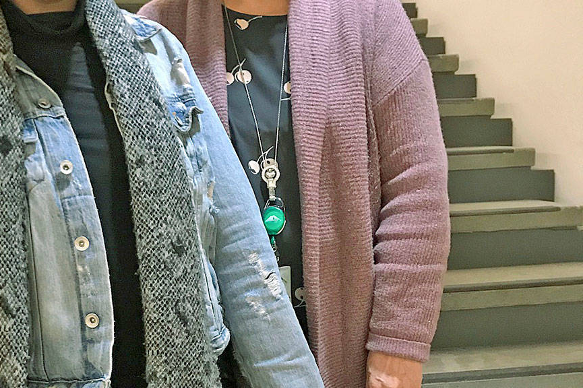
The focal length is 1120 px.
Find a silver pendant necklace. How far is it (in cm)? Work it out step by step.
Position in the image: (265, 157)
Opposite edges: (249, 19), (277, 256)
Size in the image = √((277 − 249)² + (256 − 19)²) = 239 px
Physical size ≈ 30.0 cm
Distance from the camera = focal length × physical size / size in the image = 1120 × 30.0 / 239 = 140.6 cm
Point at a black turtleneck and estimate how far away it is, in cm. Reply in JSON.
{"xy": [112, 198], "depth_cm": 118.8}
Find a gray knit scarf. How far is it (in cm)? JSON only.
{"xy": [162, 279], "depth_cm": 115.4}
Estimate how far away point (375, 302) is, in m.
1.411
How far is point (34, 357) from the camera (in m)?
1.152
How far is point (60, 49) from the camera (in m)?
1.205
